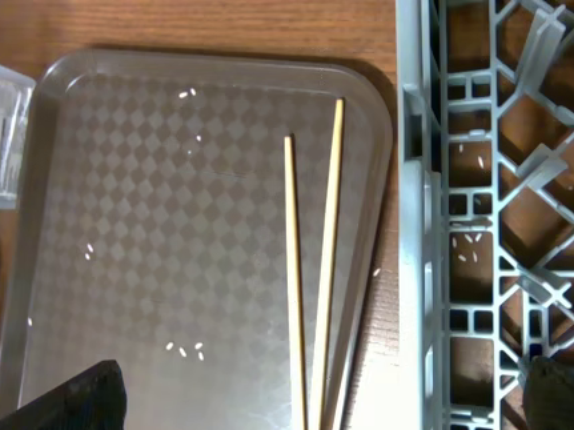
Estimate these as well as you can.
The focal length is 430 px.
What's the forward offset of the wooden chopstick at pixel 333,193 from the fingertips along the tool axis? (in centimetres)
Around 20 cm.
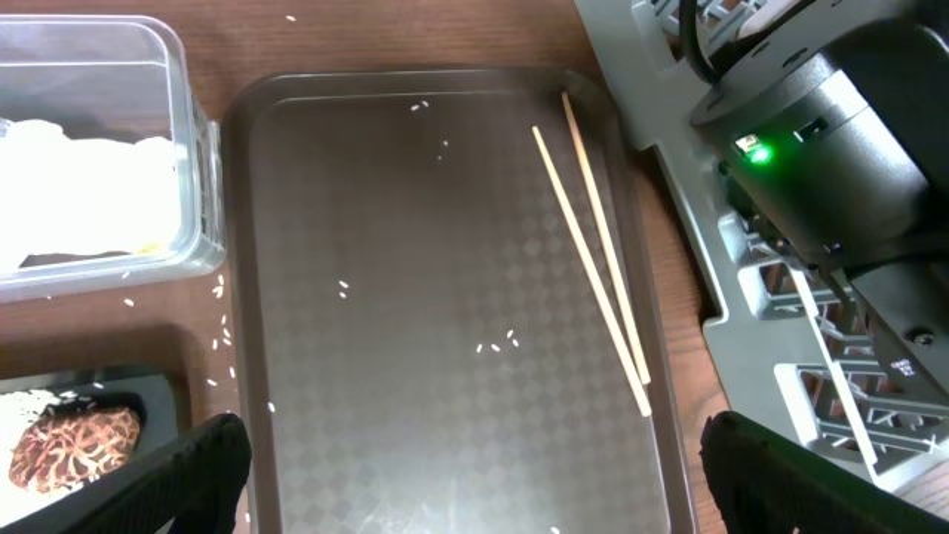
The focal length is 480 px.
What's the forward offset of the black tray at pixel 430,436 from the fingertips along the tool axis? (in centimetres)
Around 18 cm.
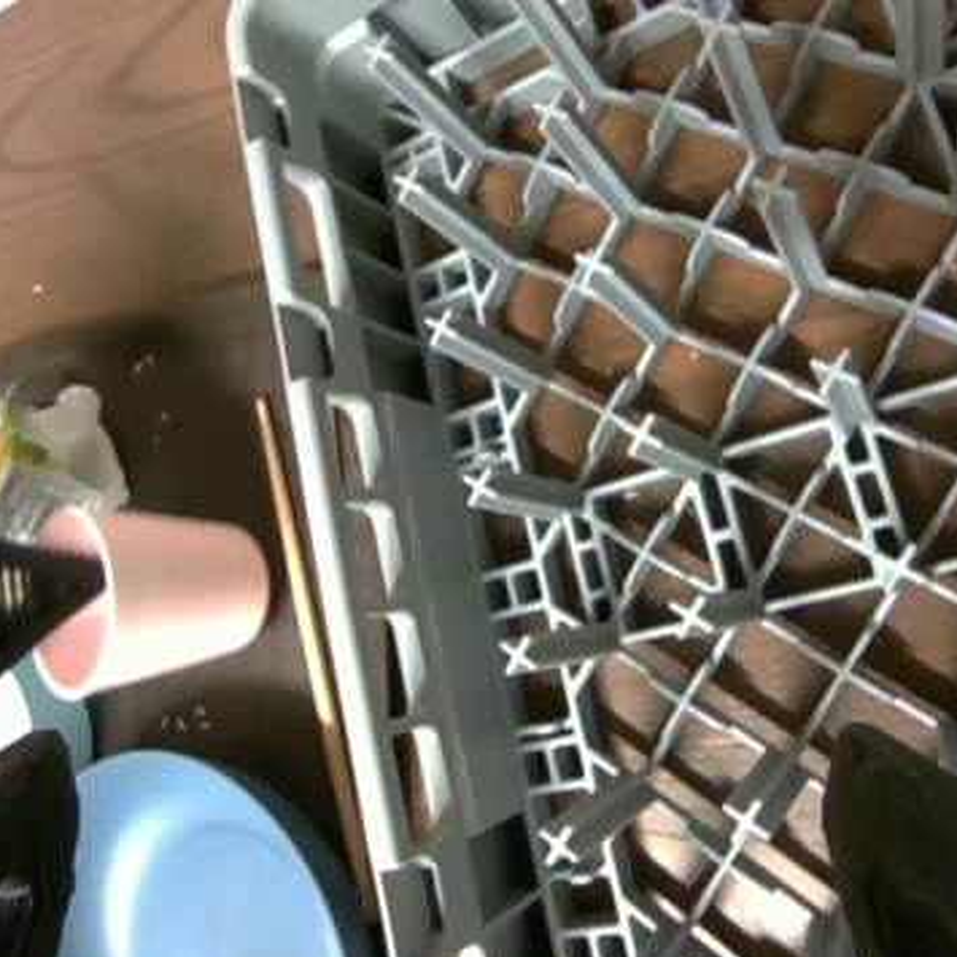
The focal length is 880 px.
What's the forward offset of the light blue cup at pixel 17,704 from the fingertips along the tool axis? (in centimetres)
Around 27 cm.
